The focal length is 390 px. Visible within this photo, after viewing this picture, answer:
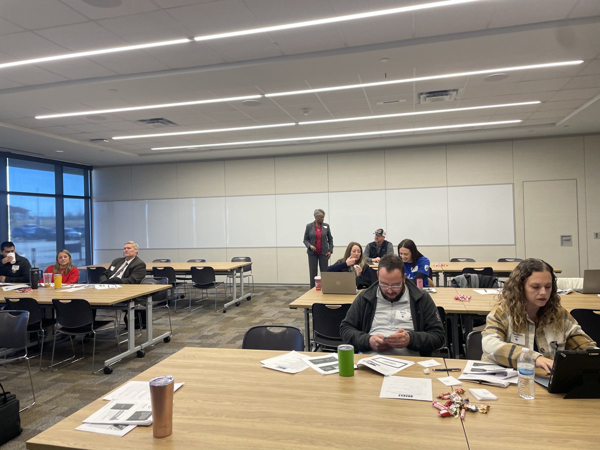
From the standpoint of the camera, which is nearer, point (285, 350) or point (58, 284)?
point (285, 350)

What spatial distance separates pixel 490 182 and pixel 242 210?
19.9ft

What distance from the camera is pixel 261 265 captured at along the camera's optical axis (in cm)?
1030

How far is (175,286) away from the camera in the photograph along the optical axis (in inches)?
312

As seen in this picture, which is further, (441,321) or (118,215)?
(118,215)

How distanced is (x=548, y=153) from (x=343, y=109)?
527 centimetres

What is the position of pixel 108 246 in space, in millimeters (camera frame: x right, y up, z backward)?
(-5535, -629, -11367)

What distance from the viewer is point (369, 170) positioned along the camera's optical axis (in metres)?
9.66

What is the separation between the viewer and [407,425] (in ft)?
4.75

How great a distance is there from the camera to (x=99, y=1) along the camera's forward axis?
330cm

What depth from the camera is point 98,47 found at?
13.6 feet

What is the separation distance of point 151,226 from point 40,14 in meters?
8.01

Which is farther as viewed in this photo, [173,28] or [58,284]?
[58,284]

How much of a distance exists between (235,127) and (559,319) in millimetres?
6378

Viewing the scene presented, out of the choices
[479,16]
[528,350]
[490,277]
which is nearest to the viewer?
[528,350]

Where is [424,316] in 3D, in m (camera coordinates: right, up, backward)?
(0.84, -0.62, -2.66)

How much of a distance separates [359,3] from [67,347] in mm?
5461

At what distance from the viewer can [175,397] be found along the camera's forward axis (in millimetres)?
1759

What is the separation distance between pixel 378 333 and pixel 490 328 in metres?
0.73

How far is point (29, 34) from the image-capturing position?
3809mm

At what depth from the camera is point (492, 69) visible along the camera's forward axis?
4.86 metres

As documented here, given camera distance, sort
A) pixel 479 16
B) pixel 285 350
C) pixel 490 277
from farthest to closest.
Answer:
pixel 490 277
pixel 479 16
pixel 285 350

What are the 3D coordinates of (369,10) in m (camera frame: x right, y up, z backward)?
(0.63, 1.95, -3.57)
